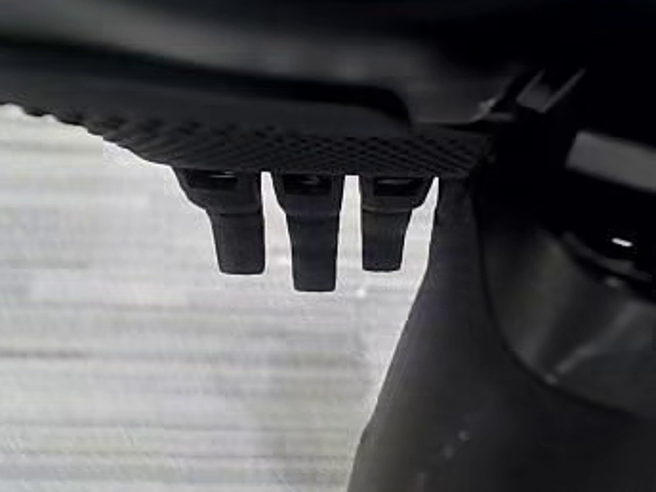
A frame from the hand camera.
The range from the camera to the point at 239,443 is 52 centimeters.
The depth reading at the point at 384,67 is 6 centimeters.
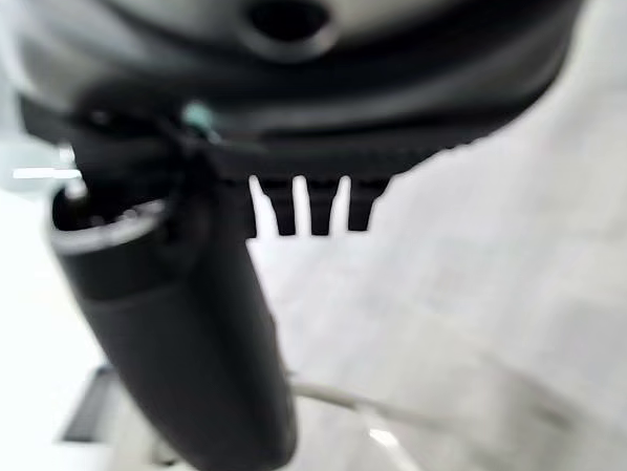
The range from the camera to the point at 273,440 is 7 centimeters.
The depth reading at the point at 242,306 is 6 centimeters.
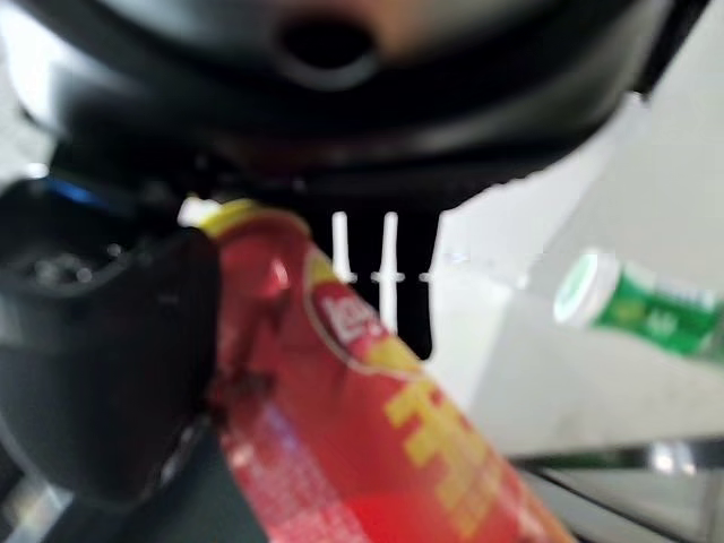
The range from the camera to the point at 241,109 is 5 centimeters.
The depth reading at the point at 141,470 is 6 centimeters.
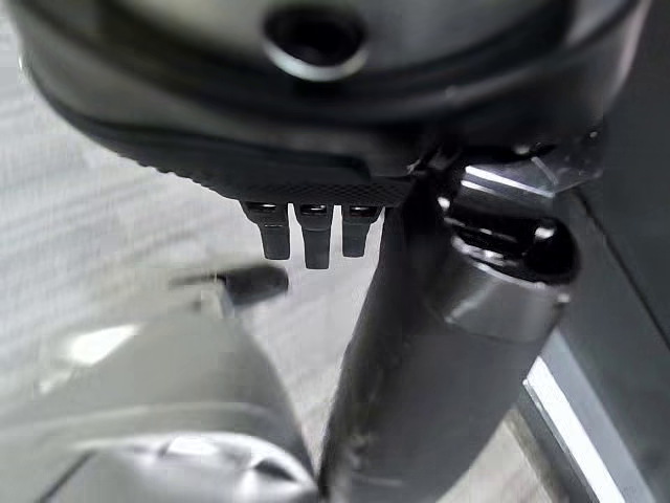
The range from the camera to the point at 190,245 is 52 centimeters.
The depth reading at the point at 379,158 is 6 centimeters.
